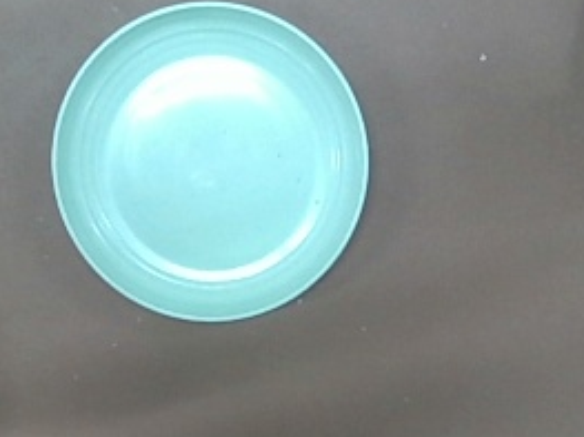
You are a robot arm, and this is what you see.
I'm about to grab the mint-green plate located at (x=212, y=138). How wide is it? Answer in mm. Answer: around 197 mm
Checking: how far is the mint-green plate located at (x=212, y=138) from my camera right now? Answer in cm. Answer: around 55.4 cm
